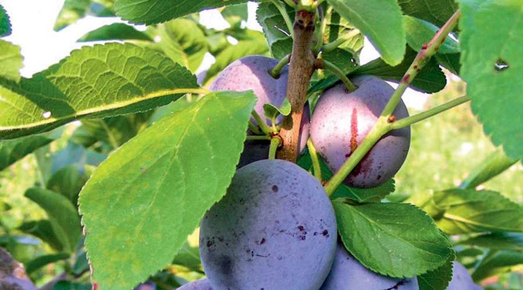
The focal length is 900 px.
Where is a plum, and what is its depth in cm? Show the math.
Pixel: (352, 129)
Edge pixels: (338, 84), (382, 182)
Size in pixels = √((382 − 338)² + (182 − 84)²) = 107 px
Real size ≈ 4.2 cm
Distance = focal length × real size ÷ size in pixels = 900 × 4.2 ÷ 107 = 35.3 cm
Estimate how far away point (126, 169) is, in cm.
29.8
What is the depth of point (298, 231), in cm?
31.0
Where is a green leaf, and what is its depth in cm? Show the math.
Pixel: (391, 238)
Edge pixels: (336, 218), (452, 257)
Size in pixels = √((452 − 336)² + (257 − 218)²) = 122 px
Real size ≈ 4.5 cm
Distance = focal length × real size ÷ size in pixels = 900 × 4.5 ÷ 122 = 33.2 cm
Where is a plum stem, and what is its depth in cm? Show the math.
Pixel: (392, 105)
Edge pixels: (329, 195), (458, 9)
Size in pixels = √((458 − 329)² + (195 − 9)²) = 226 px
Real size ≈ 8.6 cm
Distance = focal length × real size ÷ size in pixels = 900 × 8.6 ÷ 226 = 34.2 cm
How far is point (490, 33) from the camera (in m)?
0.266
